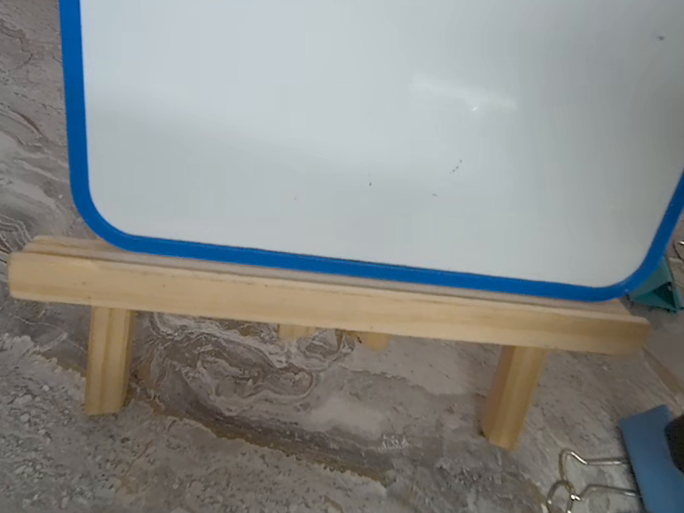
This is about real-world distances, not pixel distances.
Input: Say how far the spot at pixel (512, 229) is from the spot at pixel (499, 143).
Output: about 31 millimeters
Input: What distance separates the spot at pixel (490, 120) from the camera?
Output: about 178 millimeters
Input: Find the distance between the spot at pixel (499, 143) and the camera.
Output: about 182 millimeters
